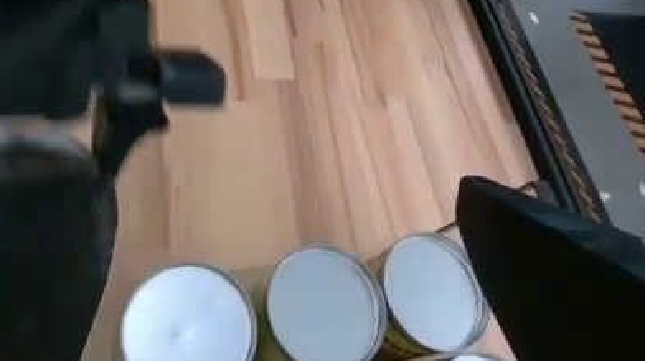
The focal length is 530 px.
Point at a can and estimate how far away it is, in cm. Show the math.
Position in the image: (185, 346)
Edges: (119, 330), (256, 330)
Size in the image = 256 - 119 = 137 px
Real size ~ 6.8 cm
Depth = focal length * real size / size in the image = 530 * 6.8 / 137 = 26.3 cm
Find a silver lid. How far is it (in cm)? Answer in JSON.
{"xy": [434, 295], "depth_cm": 30.6}
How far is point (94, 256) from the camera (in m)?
0.092
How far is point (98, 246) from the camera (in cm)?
9.4
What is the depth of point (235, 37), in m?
0.544
